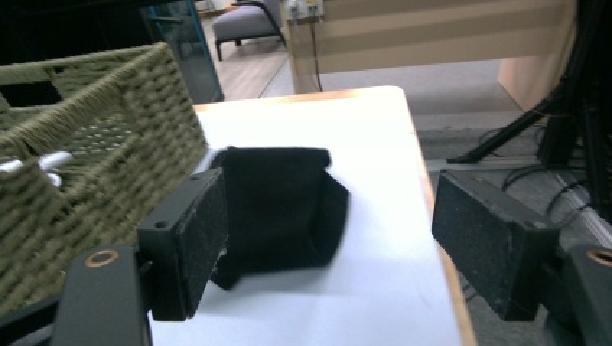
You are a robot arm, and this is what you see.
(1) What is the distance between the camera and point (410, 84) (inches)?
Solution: about 81.9 in
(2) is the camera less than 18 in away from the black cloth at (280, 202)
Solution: yes
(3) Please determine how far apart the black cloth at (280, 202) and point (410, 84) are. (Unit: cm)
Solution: about 210.6 cm
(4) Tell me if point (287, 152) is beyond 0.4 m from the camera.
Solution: no
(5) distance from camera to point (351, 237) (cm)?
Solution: about 22.1 cm
